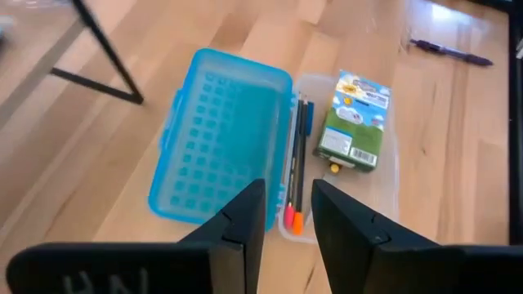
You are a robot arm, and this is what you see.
How far is the yellow-green crayon box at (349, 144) from my fingertips?
~22.6 cm

